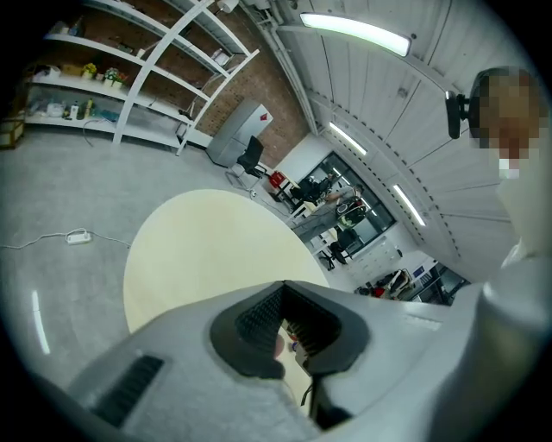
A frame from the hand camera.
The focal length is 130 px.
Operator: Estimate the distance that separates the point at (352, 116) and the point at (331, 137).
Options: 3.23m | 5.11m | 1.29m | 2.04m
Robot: 2.04m
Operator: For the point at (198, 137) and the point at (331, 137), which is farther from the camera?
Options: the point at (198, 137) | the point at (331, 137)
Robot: the point at (331, 137)
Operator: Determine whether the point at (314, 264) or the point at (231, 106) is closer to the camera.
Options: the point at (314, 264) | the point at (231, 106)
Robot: the point at (314, 264)
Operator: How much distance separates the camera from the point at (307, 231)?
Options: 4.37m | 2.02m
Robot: 2.02m
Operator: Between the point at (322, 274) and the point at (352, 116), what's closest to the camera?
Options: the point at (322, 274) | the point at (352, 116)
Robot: the point at (322, 274)
